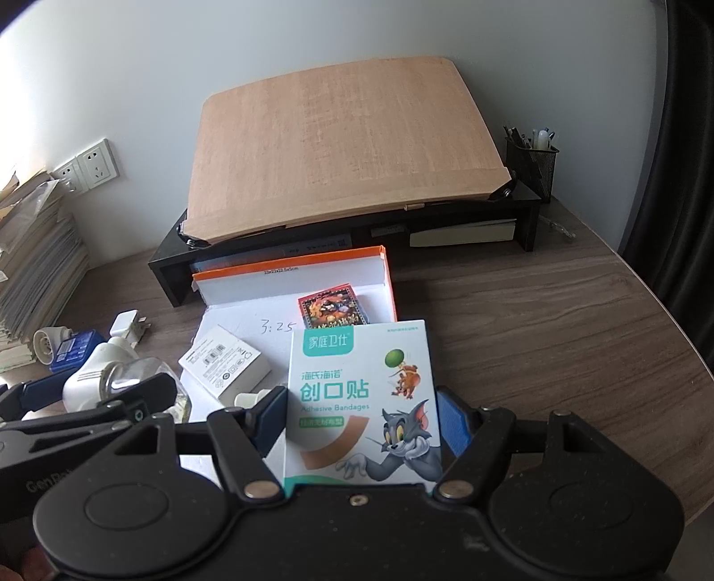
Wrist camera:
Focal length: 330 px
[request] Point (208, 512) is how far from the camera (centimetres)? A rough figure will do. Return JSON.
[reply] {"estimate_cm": 5}
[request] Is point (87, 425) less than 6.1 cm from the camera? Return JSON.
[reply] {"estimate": false}
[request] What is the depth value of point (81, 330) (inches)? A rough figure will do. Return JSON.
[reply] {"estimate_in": 16}
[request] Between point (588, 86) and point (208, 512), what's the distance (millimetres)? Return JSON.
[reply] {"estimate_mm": 733}
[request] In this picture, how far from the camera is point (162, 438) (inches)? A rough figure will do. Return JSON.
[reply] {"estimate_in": 3}
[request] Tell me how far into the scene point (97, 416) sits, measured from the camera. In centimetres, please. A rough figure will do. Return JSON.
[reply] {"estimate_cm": 9}
